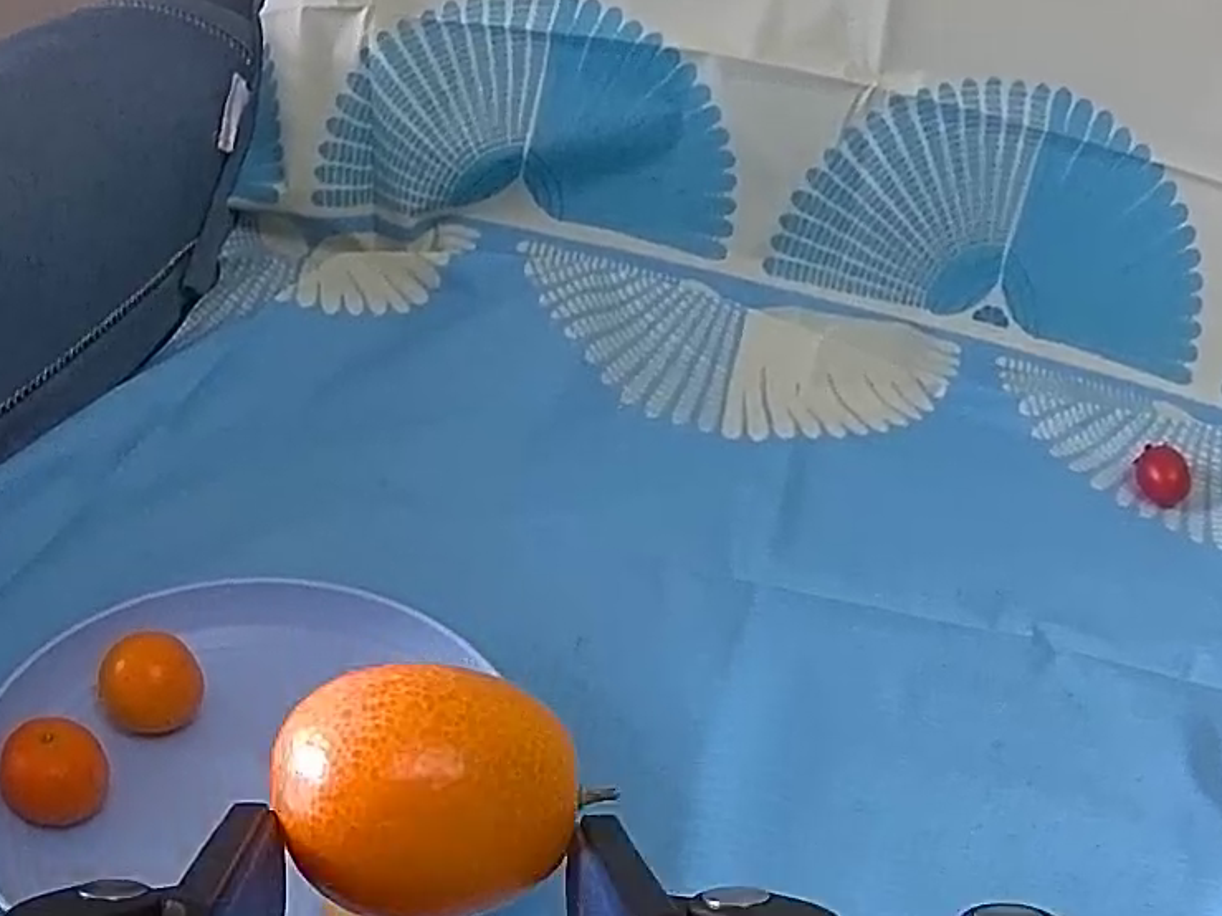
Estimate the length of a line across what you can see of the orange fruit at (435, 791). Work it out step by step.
Actual span ≈ 3.4 cm
Opposite edges: (270, 791), (577, 791)
Span in the image = 577 − 270 = 307 px
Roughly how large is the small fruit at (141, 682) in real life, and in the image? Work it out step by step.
Actual span ≈ 3.9 cm
Opposite edges: (96, 682), (204, 682)
Span in the image = 204 − 96 = 108 px
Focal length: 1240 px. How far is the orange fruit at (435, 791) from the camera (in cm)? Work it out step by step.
Distance from the camera = focal length × actual span ÷ span in the image = 1240 × 3.4 ÷ 307 = 13.7 cm
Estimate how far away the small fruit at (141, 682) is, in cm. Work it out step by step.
Distance from the camera = focal length × actual span ÷ span in the image = 1240 × 3.9 ÷ 108 = 44.8 cm
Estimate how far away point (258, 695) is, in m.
0.457
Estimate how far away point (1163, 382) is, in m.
0.642
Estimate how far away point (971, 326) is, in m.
0.678
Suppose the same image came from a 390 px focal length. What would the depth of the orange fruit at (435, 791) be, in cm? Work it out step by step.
Distance from the camera = focal length × actual span ÷ span in the image = 390 × 3.4 ÷ 307 = 4.3 cm
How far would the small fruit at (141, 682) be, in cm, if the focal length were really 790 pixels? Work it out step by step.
Distance from the camera = focal length × actual span ÷ span in the image = 790 × 3.9 ÷ 108 = 28.5 cm
